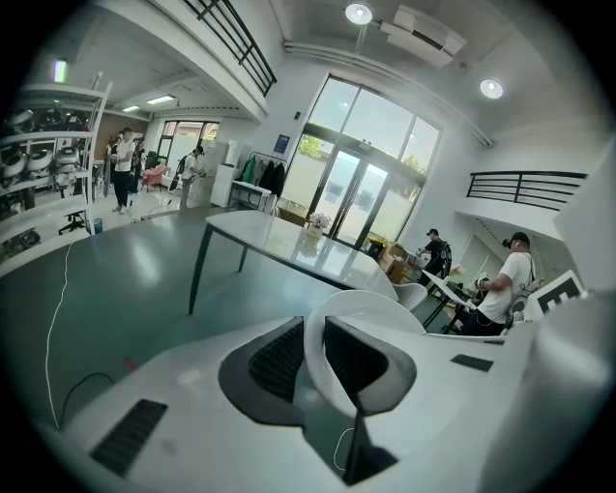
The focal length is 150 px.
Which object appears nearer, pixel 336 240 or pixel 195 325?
pixel 195 325

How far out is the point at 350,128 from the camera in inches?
118.46

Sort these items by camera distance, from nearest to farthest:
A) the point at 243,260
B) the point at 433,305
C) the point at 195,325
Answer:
1. the point at 195,325
2. the point at 243,260
3. the point at 433,305

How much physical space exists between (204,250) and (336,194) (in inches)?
135.46

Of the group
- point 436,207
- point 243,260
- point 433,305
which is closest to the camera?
point 243,260

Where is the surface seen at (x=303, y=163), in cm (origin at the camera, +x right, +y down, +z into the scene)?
(-13.2, -213.1, 345.5)

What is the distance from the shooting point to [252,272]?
60.17 inches

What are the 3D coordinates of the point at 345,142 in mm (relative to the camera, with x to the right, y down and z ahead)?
(936, -2625, 3146)

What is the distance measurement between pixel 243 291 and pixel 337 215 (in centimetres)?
313.2

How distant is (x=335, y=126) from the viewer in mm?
3039

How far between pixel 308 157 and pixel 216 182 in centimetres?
239.5

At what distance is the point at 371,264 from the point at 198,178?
4364 mm

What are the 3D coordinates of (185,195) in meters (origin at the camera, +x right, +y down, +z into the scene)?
(-3.091, -1.273, 2.945)

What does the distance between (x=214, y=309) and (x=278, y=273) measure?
848 millimetres

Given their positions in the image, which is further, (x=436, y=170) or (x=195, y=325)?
(x=436, y=170)

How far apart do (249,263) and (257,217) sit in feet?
2.567

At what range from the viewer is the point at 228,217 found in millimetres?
837

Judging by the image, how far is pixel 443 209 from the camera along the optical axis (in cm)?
297.8

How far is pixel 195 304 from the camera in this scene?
2.978ft

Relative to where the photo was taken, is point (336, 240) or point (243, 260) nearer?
point (243, 260)

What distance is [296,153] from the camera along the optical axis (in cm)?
338.5

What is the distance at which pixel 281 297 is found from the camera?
4.440 feet

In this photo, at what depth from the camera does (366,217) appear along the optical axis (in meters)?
3.689
